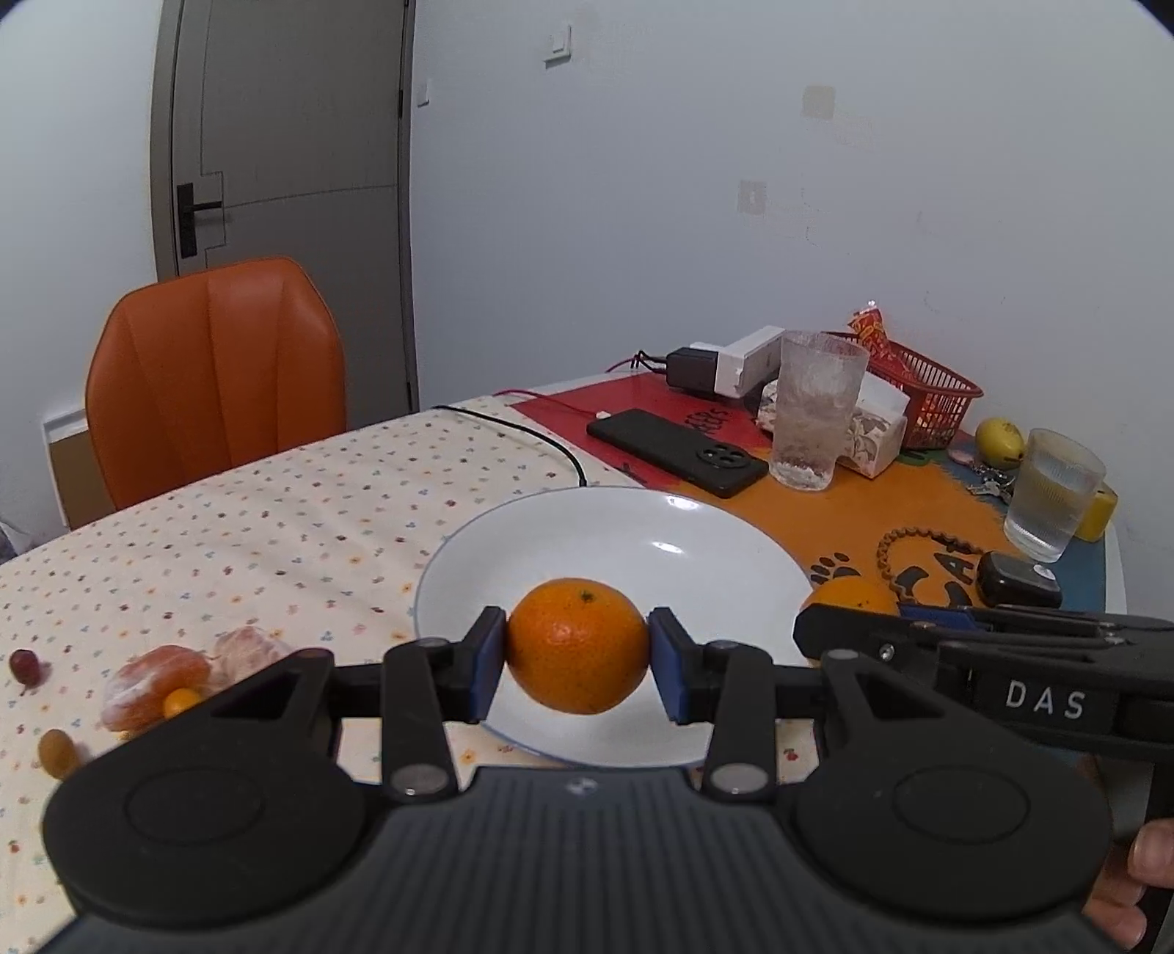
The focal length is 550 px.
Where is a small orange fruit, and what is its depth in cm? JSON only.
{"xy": [577, 637], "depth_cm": 13.0}
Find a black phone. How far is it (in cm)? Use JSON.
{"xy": [719, 468], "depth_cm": 45.6}
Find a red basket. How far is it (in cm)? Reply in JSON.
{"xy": [939, 395], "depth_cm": 49.2}
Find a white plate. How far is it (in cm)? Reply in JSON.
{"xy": [670, 551], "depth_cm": 33.7}
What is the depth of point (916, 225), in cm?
57.8
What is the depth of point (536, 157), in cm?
111.6
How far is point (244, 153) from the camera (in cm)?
121.0
